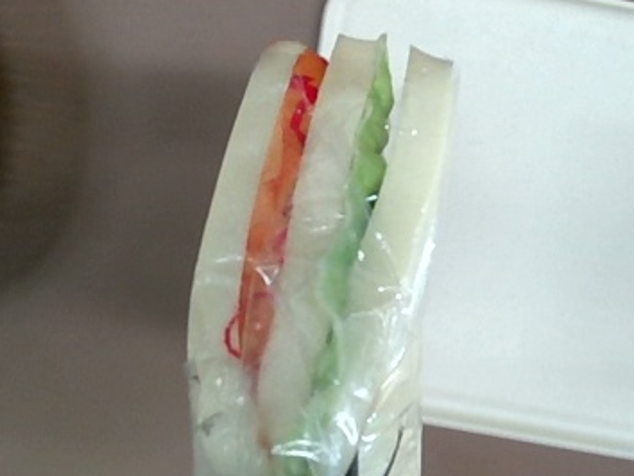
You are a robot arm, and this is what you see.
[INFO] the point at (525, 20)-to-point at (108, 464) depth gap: 13.5 cm.
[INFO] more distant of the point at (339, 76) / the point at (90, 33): The point at (90, 33).
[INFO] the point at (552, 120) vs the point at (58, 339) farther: The point at (58, 339).
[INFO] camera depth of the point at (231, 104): 39.4 cm.
